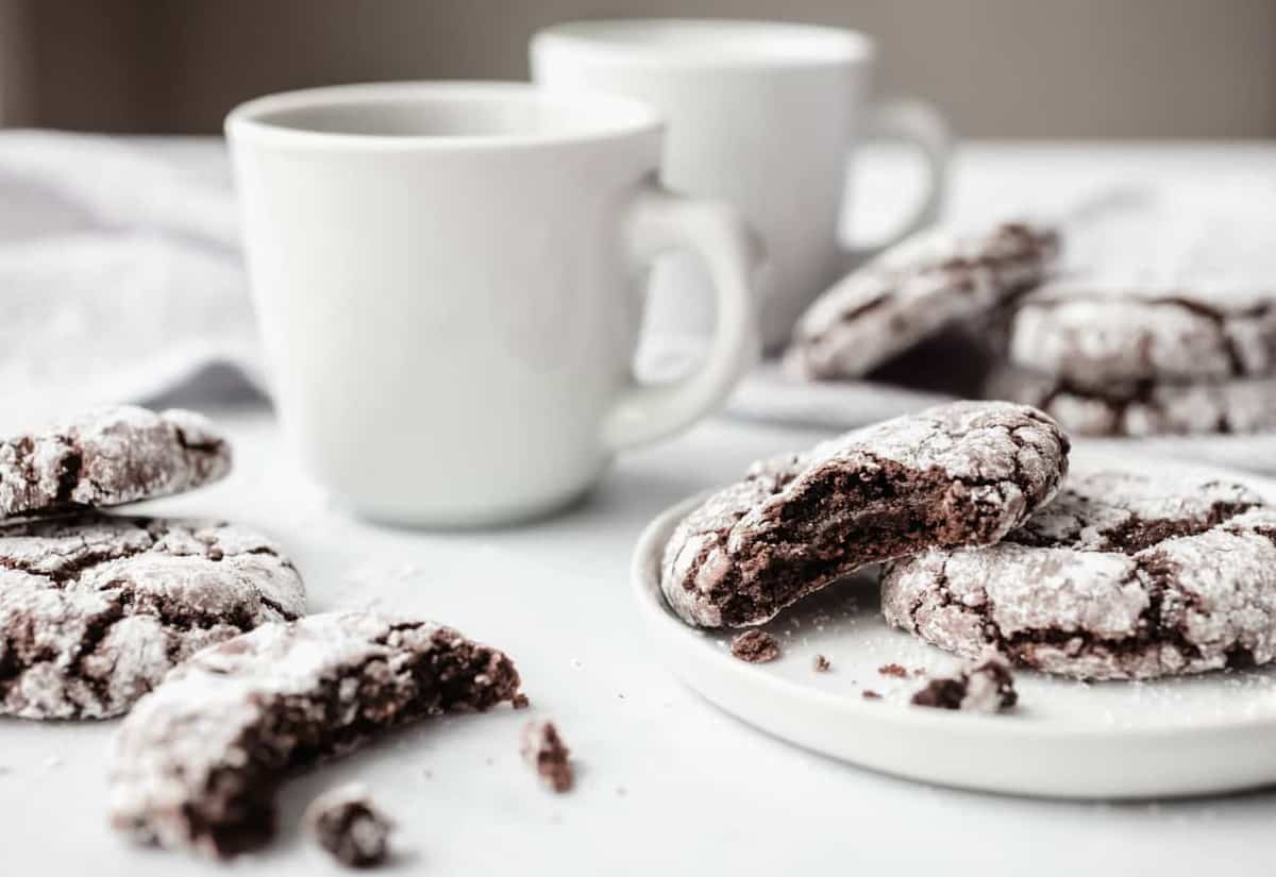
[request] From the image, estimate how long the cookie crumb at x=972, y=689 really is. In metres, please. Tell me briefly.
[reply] I make the cookie crumb at x=972, y=689 about 0.016 metres.
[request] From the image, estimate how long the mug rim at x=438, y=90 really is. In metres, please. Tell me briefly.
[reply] I make the mug rim at x=438, y=90 about 0.086 metres.
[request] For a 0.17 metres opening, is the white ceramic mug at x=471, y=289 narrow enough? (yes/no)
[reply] Yes
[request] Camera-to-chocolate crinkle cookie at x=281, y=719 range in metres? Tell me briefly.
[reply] Depth: 0.333 metres.
